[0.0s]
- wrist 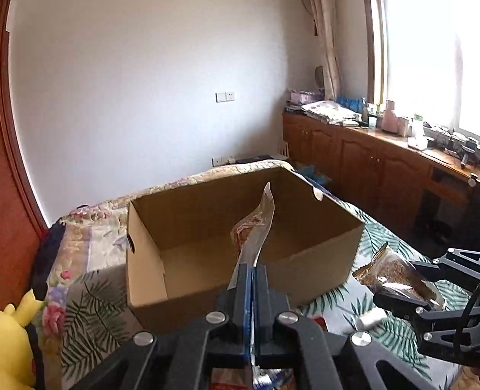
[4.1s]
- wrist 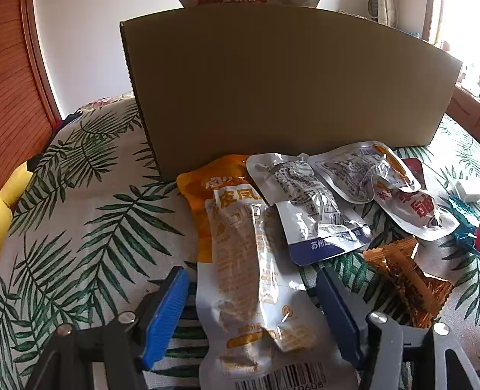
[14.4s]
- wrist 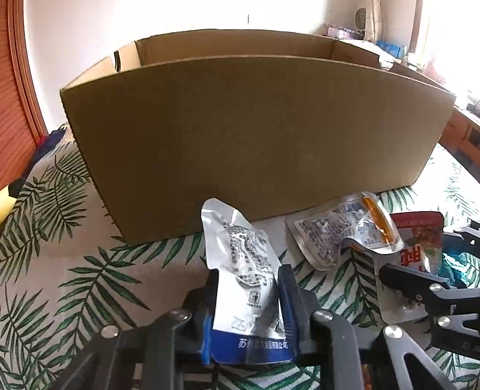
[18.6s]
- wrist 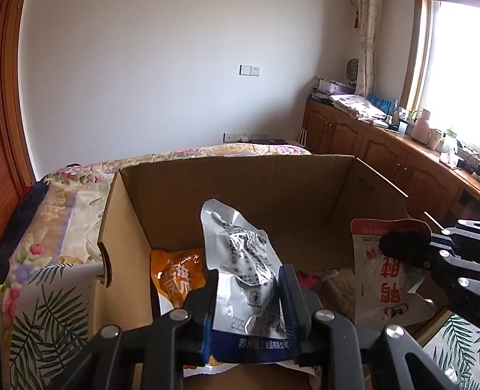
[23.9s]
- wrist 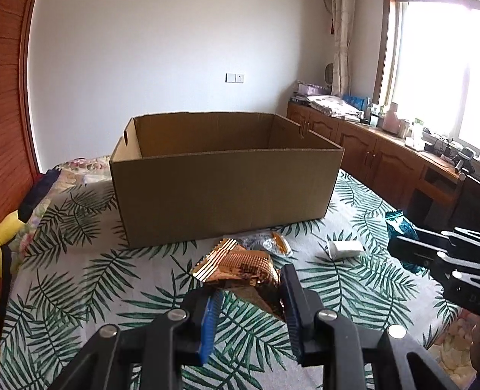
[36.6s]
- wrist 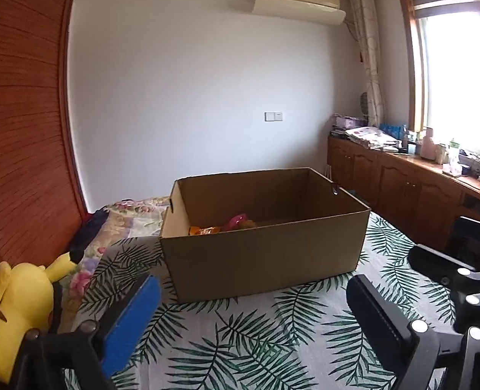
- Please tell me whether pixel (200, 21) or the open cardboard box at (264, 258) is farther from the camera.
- Pixel (200, 21) is the more distant one.
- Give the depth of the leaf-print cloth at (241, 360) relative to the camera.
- Close to 23 centimeters.
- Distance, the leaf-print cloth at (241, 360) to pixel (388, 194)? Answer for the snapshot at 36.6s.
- They're about 169 centimeters apart.
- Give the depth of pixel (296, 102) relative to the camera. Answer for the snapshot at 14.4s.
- Looks like 11 centimeters.
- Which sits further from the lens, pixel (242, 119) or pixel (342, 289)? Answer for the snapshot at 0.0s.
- Pixel (242, 119) lies farther out.
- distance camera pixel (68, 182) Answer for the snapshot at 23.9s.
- I'd say 86 centimeters.
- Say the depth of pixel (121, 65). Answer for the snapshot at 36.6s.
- Maybe 167 centimeters.
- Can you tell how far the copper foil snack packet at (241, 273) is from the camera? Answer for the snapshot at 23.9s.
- 10 centimeters.
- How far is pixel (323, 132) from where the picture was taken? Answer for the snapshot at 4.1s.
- Roughly 17 centimeters.
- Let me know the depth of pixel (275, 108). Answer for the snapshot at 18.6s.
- It's roughly 199 centimeters from the lens.
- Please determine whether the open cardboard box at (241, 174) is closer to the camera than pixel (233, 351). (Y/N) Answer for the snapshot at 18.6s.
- N
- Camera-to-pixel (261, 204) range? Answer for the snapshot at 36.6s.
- Roughly 54 centimeters from the viewpoint.
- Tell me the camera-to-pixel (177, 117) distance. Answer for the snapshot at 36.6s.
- Close to 196 centimeters.
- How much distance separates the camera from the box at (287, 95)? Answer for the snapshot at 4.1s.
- Depth: 14 centimeters.
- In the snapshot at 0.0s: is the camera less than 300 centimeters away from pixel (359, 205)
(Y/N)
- Y
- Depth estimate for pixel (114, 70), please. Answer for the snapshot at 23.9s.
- Estimated at 156 centimeters.
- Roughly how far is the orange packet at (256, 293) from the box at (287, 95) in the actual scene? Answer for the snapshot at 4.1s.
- Estimated: 12 centimeters.
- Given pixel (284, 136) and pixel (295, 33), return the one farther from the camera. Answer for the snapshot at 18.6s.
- Probably pixel (284, 136).
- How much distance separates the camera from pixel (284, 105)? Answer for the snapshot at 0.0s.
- Estimated at 222 centimeters.
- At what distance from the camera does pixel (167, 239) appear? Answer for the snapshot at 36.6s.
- Roughly 27 centimeters from the viewpoint.
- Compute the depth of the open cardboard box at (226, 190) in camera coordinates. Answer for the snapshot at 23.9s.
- Close to 28 centimeters.
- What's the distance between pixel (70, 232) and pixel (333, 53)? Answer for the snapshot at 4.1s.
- Somewhere around 23 centimeters.
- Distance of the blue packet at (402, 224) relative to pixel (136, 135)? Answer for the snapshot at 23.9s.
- I'd say 43 centimeters.
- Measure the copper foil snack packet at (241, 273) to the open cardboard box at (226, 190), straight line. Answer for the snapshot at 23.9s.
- That's roughly 18 centimeters.
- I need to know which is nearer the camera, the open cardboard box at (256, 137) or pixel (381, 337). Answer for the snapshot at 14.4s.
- It's pixel (381, 337).
